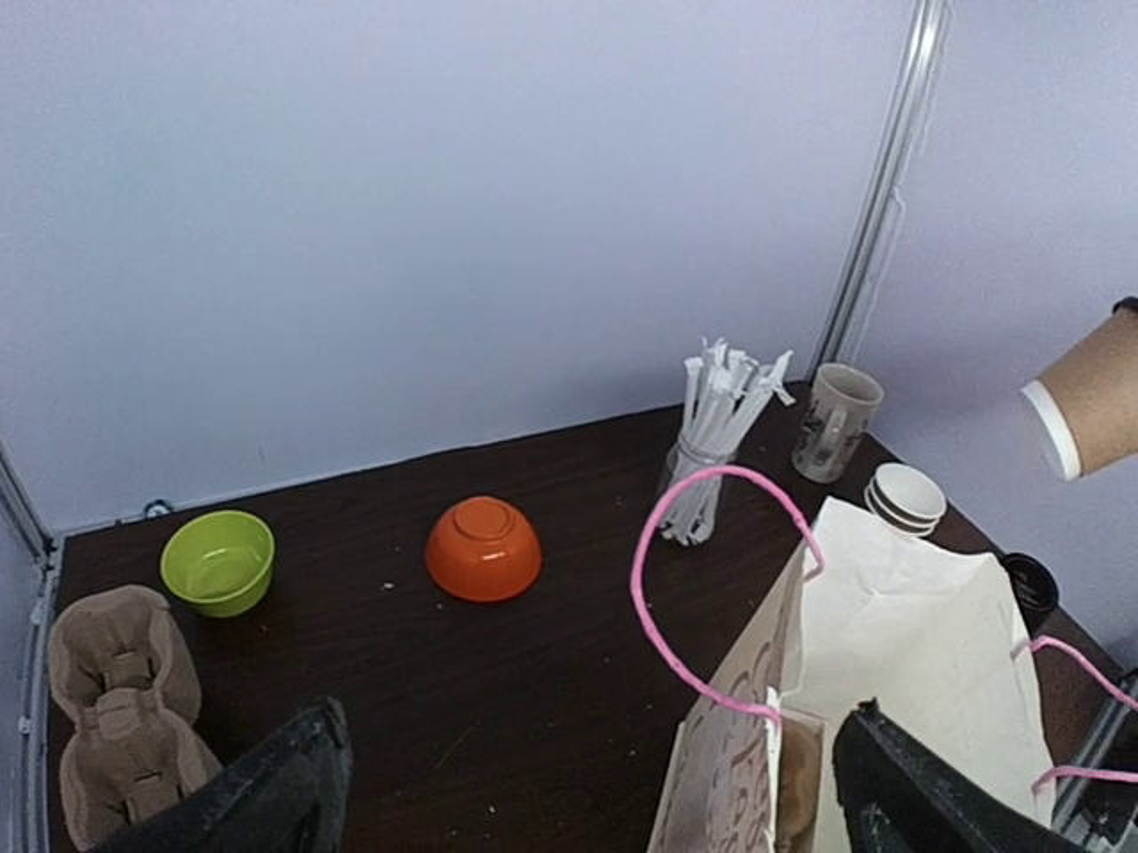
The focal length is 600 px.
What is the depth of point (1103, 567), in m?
0.59
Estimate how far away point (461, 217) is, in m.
0.57
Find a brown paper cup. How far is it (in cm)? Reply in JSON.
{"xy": [1085, 398], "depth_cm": 24.4}
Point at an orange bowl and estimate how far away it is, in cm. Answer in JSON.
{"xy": [484, 551], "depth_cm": 53.7}
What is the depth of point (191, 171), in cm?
40.9
